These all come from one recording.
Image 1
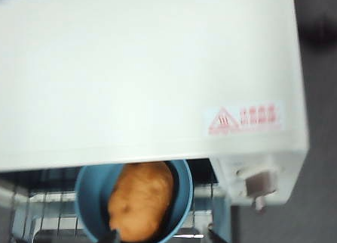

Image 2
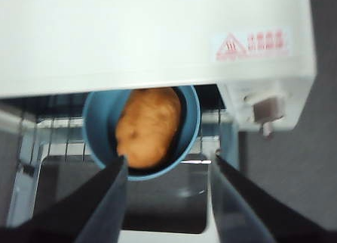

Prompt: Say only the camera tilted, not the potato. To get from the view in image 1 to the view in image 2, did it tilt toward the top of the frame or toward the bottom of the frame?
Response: toward the bottom of the frame

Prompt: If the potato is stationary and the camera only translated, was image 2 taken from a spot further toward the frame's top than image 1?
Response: no

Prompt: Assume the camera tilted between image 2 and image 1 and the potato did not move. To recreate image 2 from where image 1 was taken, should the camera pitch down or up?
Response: down

